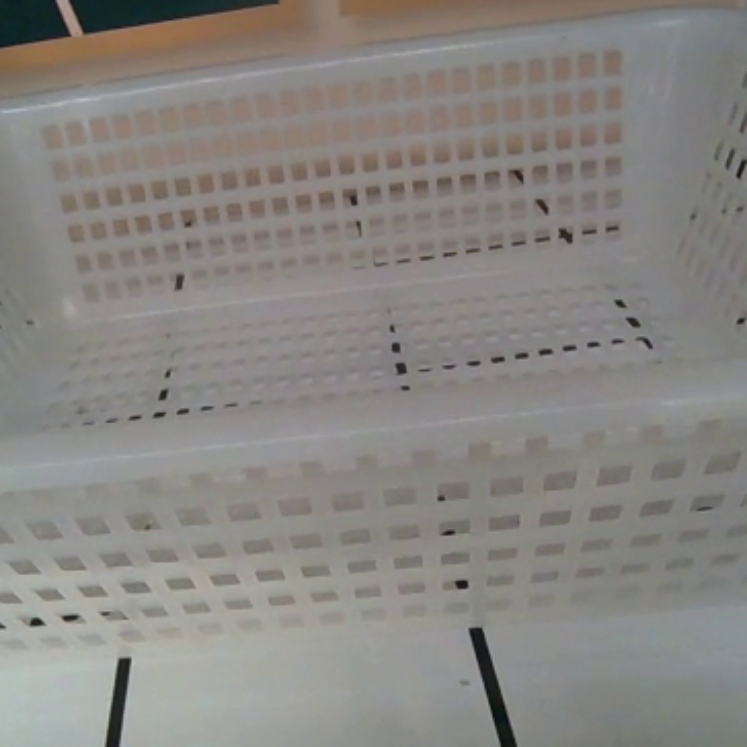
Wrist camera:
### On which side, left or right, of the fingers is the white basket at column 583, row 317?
Right

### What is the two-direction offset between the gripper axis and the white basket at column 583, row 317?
Right: 9.7 cm / down: 4.5 cm

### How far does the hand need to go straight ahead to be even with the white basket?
Approximately 25.2 cm

